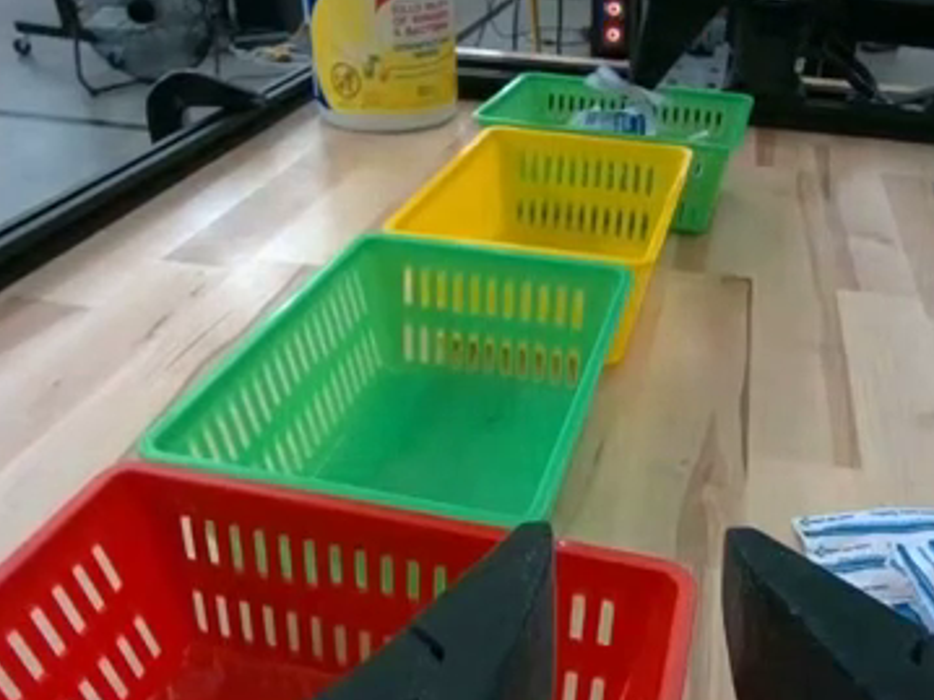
To find the red basket @ (201, 592) in a copy of this photo rotated 180 degrees, should you look on the left or right?
Right.
Which side should I shove the red basket @ (201, 592) from, right or left, so it slides out of the frame across the closer side edge?
Right.
